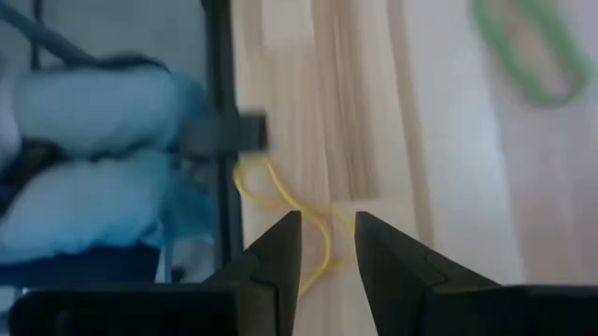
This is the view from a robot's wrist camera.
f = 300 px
Input: How far back from the lens is the spot at (315, 215)? Round it.
Output: about 18 cm
Input: Find the black frame rail and give the pixel.
Output: (225, 201)
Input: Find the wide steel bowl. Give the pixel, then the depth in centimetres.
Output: not found
